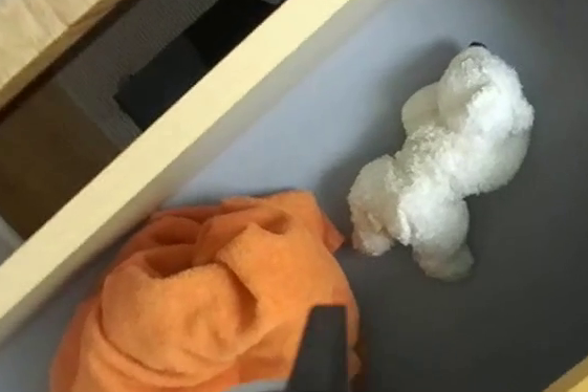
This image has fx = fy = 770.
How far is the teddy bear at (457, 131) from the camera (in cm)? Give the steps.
Real size ≈ 15.8 cm
Endpoints: (402, 245), (495, 54)
Size in the image = √((495 − 402)² + (245 − 54)²) = 212 px
Distance from the camera = focal length × real size / size in the image = 770 × 15.8 / 212 = 57.4 cm
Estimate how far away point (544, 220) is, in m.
0.661
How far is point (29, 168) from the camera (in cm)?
111.8
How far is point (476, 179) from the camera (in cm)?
58.7
